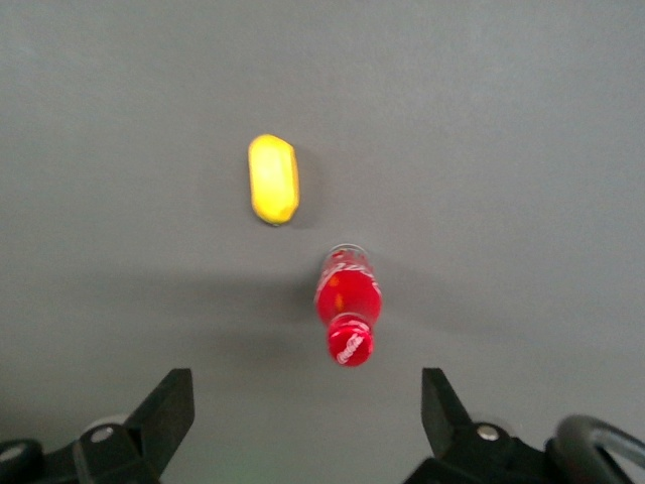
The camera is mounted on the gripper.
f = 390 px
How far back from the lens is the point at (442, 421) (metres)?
0.108 metres

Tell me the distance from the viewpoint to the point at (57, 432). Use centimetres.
44.3 centimetres

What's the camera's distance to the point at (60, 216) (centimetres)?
39.4 centimetres

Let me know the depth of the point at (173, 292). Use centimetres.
40.9 centimetres

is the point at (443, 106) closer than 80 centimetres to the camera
Yes

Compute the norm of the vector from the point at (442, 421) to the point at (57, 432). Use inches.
20.0 inches

